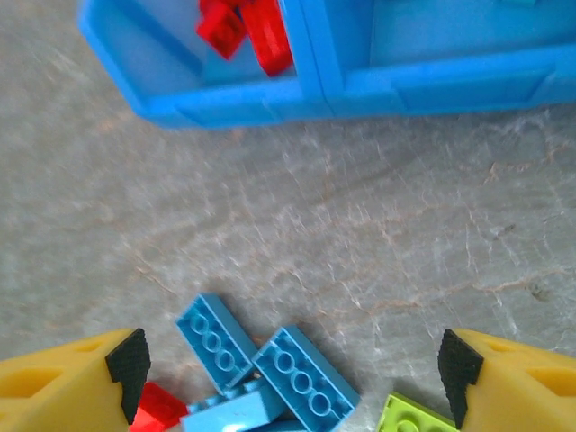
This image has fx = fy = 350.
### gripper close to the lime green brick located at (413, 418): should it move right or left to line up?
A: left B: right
B

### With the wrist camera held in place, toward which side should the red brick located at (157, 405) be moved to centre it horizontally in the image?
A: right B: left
A

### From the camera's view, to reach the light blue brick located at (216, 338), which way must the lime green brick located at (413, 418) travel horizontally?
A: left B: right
A

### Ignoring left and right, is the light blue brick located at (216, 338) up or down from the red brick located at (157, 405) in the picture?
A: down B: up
B

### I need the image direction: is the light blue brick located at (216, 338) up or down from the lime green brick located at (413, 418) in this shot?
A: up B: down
A

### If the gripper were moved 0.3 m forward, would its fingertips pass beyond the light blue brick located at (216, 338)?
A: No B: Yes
B

